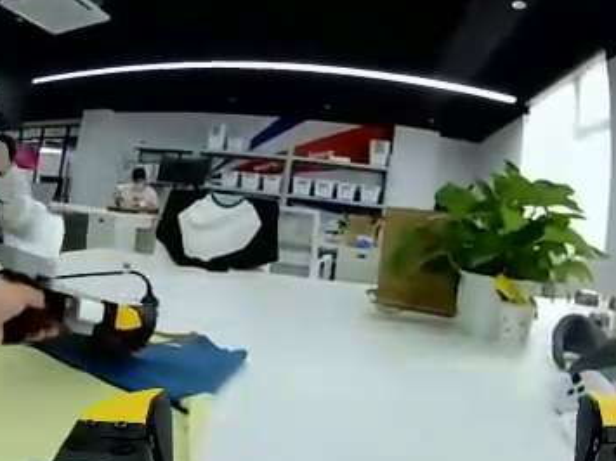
Q: Of the two, the surface at x=207, y=233 and the surface at x=75, y=233, which one is farther back?
A: the surface at x=75, y=233
Q: Need depth of the surface at x=412, y=328 from the camera. Measure in meters.
A: ~0.70 meters
Q: what is distance between the surface at x=179, y=203 and the surface at x=207, y=233
Measure in meters.
A: ~0.18 meters
Q: What depth does the camera see the surface at x=386, y=123 at? Measure in meters.
A: ~5.32 meters
Q: Kindly provide the distance between the surface at x=398, y=437 and the surface at x=412, y=328. Measure in meters.
A: ~0.42 meters
